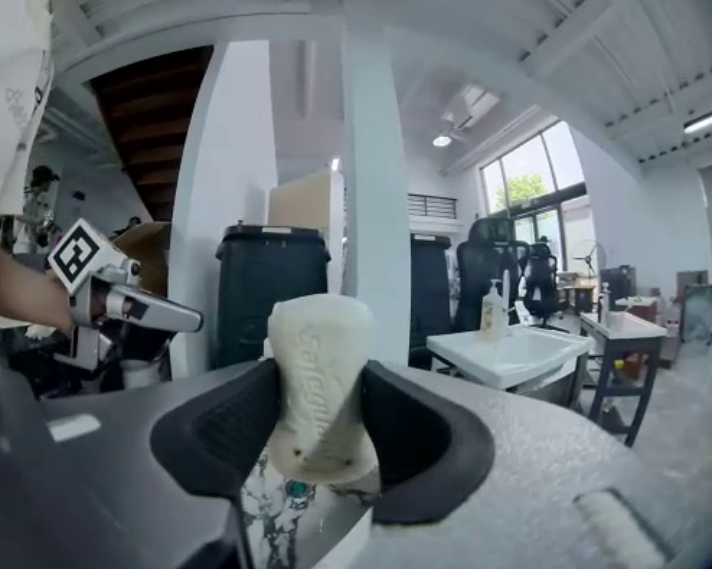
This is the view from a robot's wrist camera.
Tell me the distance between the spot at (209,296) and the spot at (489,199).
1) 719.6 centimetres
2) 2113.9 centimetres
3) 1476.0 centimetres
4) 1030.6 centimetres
1

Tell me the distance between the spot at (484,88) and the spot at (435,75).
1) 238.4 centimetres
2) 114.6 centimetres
2

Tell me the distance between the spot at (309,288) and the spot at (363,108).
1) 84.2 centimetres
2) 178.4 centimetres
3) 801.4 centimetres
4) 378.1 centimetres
1

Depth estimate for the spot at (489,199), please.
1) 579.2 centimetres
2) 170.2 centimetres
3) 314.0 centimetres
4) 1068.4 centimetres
1

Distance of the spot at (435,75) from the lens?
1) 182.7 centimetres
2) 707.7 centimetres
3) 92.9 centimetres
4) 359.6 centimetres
4

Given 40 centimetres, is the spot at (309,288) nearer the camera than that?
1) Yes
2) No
2

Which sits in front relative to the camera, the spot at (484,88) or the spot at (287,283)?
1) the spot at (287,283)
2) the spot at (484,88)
1

